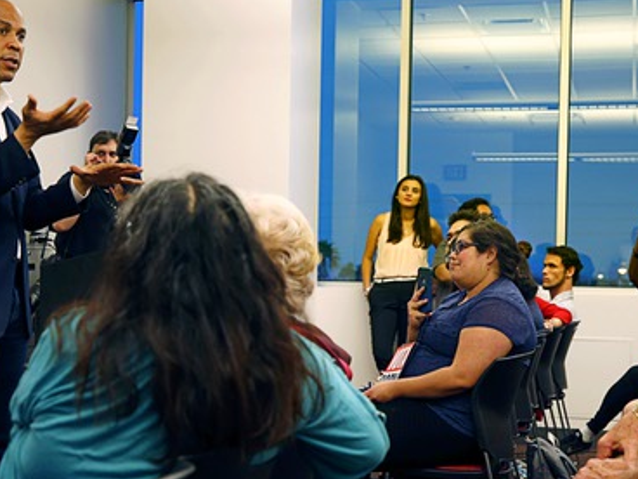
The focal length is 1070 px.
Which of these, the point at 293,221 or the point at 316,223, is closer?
the point at 293,221

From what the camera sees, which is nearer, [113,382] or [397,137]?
[113,382]

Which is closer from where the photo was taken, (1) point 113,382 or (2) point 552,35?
(1) point 113,382

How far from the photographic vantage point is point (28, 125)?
2.87 m

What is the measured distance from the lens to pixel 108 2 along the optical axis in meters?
8.20

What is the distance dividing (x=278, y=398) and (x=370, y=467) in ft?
1.36

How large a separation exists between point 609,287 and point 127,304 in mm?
6951

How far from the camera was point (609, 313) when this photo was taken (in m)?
7.89

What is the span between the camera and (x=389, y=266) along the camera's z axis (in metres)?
7.83

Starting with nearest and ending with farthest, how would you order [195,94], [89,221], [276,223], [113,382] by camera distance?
[113,382]
[276,223]
[89,221]
[195,94]

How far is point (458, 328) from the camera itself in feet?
12.2

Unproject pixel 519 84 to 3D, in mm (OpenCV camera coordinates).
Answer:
(1533, -1191, 8455)

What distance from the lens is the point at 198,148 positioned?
770 centimetres

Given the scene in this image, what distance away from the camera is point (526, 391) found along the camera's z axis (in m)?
4.46

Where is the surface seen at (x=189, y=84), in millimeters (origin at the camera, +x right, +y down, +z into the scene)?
(-937, -1124, 7739)

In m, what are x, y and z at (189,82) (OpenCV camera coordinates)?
(-0.94, -1.14, 7.74)

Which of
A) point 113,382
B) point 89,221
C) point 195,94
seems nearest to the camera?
point 113,382

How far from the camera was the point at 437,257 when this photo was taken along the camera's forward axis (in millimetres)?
7090

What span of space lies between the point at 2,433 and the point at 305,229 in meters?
1.32

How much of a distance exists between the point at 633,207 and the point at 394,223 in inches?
71.7

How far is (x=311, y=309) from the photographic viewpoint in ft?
26.9

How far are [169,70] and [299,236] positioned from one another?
5679mm

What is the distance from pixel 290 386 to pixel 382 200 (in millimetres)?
6967
